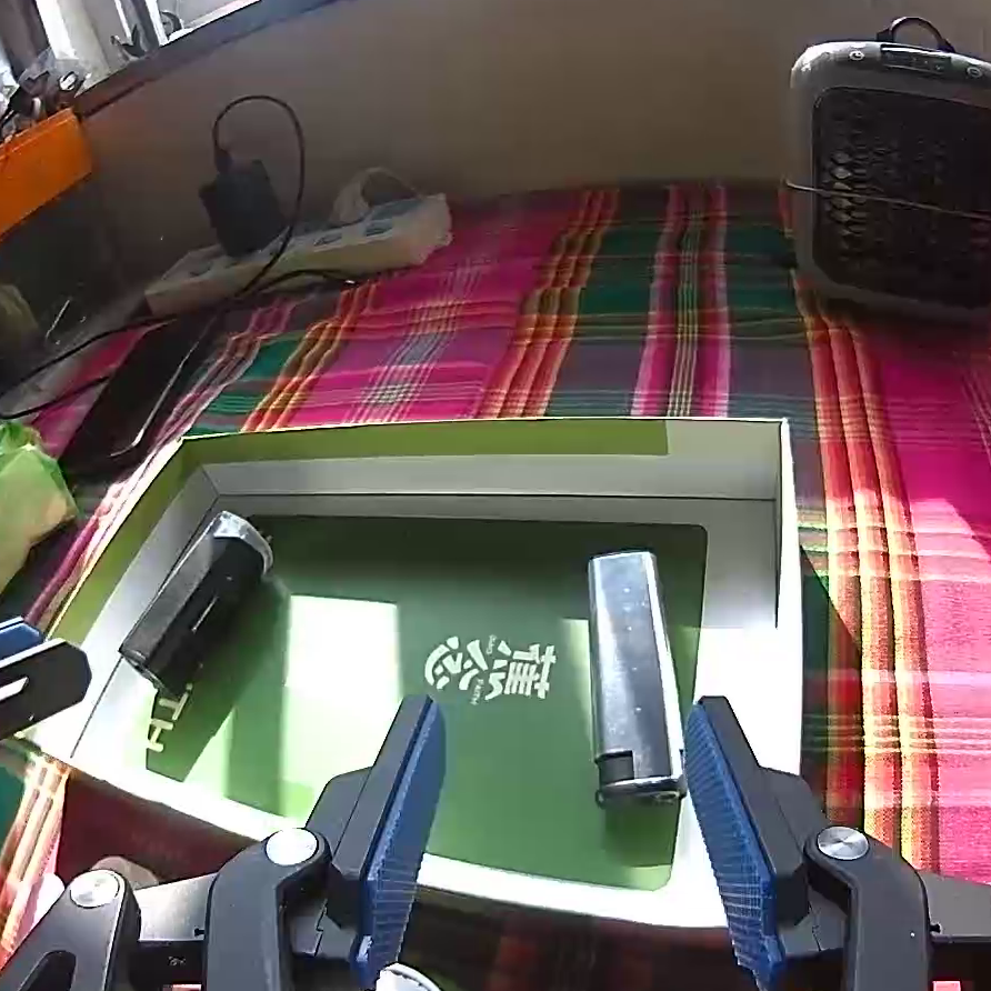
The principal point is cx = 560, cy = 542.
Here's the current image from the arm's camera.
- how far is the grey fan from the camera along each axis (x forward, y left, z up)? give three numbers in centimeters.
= (24.1, -15.7, 15.9)
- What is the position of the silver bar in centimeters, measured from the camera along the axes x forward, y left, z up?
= (17.9, -2.0, -3.6)
